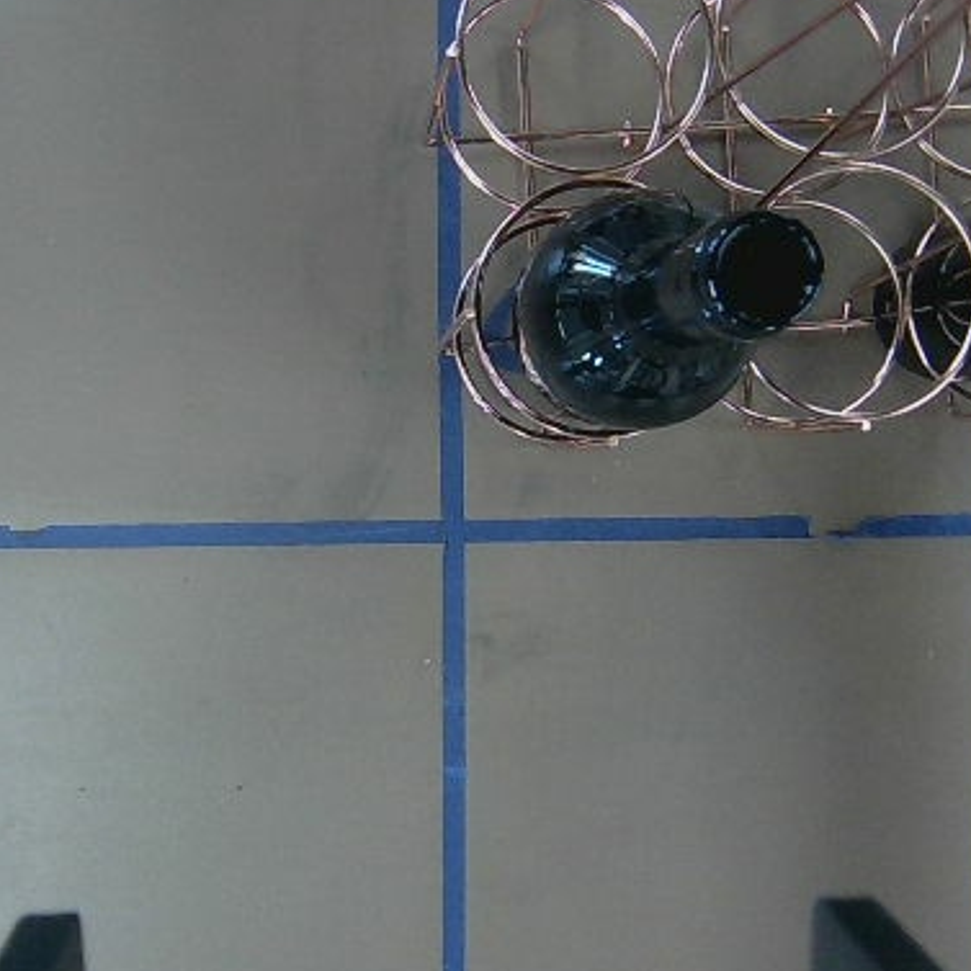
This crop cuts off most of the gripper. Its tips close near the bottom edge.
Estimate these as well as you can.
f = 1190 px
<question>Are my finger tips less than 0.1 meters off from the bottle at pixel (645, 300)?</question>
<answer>no</answer>
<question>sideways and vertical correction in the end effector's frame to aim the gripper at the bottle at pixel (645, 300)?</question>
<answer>0.065 meters to the right, then 0.096 meters up</answer>
